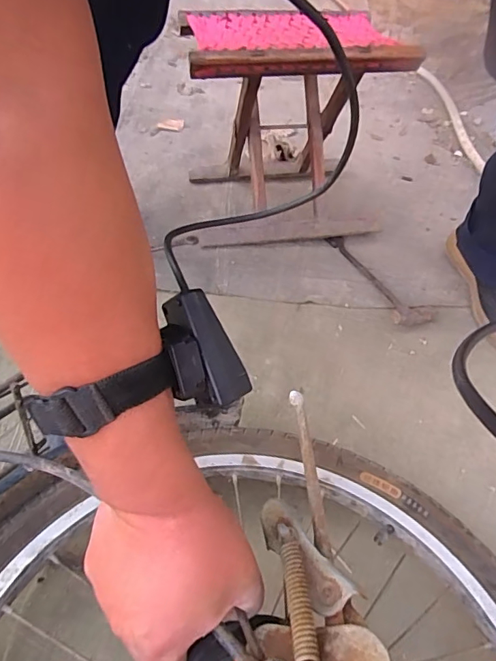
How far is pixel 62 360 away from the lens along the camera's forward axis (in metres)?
0.216

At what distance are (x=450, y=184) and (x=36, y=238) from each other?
1015mm

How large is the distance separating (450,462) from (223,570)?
36.2 cm

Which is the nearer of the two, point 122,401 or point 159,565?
point 122,401

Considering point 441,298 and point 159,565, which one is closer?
point 159,565

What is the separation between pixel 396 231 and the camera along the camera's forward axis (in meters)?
0.896

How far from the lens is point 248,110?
72.6 centimetres

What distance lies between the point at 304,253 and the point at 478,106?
781mm

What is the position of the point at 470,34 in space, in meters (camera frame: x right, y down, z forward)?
(0.730, -0.971, 1.553)

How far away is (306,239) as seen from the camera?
816 millimetres

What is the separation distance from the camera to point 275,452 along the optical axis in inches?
18.22

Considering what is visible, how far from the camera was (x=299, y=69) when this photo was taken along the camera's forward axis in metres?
0.643

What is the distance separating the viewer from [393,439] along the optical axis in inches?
21.95

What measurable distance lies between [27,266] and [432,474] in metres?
0.479

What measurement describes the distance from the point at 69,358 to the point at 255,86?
59.2 cm

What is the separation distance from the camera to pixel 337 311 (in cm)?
71.7

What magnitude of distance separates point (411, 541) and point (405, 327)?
350mm

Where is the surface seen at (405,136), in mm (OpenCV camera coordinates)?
(389, -480, 1173)

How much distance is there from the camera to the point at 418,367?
645mm

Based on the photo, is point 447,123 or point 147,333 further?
point 447,123

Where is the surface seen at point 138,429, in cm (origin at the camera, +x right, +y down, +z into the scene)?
(-5.5, 5.0, 23.9)

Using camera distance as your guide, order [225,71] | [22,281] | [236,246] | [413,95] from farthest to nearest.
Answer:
[413,95], [236,246], [225,71], [22,281]

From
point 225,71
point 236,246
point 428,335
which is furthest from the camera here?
point 236,246
